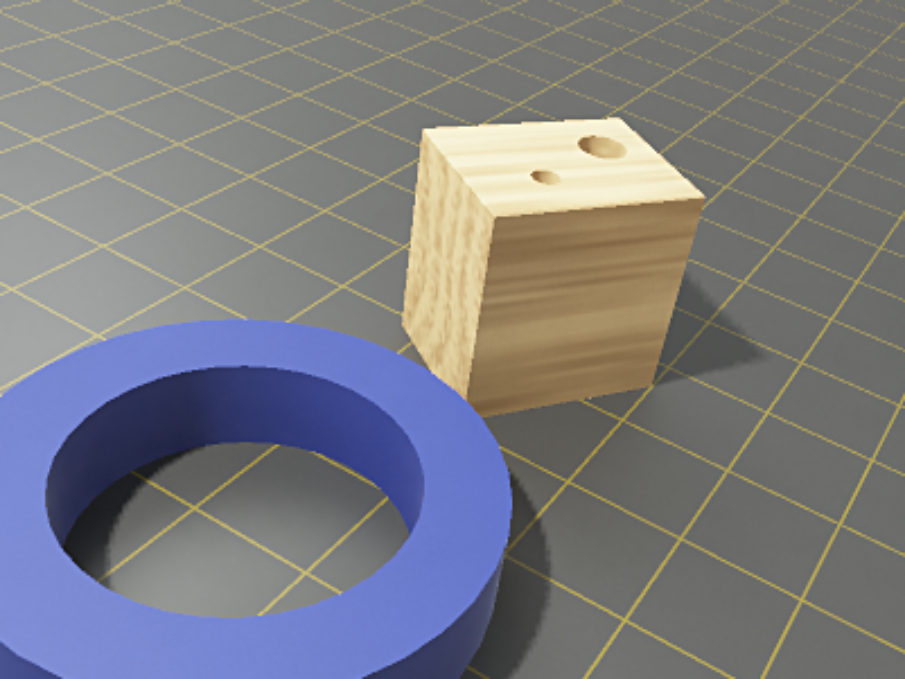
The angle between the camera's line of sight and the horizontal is 35 deg.
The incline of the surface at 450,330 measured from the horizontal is 90 deg.
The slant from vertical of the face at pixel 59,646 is 90 deg.
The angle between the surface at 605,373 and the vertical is 0 deg.
